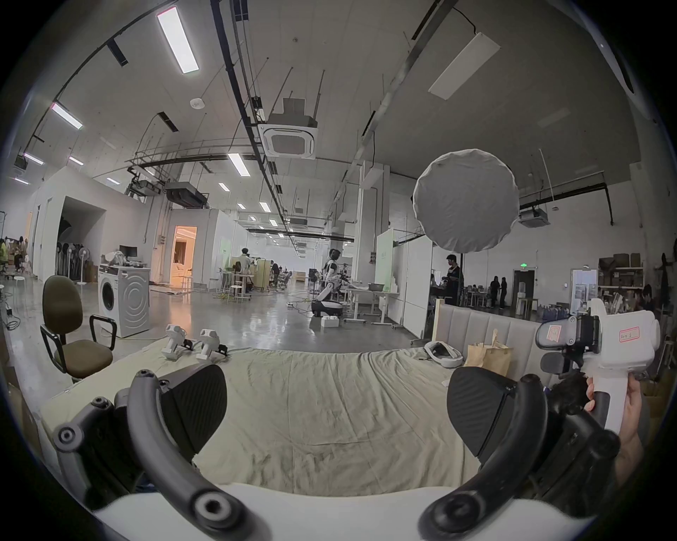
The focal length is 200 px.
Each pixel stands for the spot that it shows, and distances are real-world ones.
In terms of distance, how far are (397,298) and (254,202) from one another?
6513 millimetres

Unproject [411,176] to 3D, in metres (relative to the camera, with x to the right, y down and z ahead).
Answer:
(2.836, -3.688, 6.899)

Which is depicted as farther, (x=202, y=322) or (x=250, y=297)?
(x=250, y=297)

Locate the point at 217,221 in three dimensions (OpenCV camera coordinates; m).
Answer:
(-4.333, -1.789, 6.219)

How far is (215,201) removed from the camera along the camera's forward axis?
6.729m

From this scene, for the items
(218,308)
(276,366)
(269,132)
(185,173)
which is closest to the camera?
(276,366)

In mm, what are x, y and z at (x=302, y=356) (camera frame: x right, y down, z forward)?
(-217, 523, 1146)

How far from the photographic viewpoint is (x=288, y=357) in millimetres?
1109

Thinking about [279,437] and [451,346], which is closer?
[279,437]

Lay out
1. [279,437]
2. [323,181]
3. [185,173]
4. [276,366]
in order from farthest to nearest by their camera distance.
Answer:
[323,181] → [185,173] → [276,366] → [279,437]

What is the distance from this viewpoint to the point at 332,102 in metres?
3.888

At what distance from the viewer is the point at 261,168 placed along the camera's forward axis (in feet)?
15.205

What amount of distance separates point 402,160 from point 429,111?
2.434m

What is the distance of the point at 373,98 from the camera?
3.620 meters

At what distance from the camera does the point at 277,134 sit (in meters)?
2.808

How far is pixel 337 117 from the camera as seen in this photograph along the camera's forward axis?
14.572 feet

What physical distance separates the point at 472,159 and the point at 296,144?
10.253 feet

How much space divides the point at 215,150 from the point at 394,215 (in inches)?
268.31

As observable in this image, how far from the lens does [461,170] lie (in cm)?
108.0

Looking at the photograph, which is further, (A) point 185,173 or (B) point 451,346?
(A) point 185,173

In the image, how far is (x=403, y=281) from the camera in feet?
13.338

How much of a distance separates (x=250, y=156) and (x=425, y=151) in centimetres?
516.2

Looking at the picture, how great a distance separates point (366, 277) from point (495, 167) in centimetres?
556.2
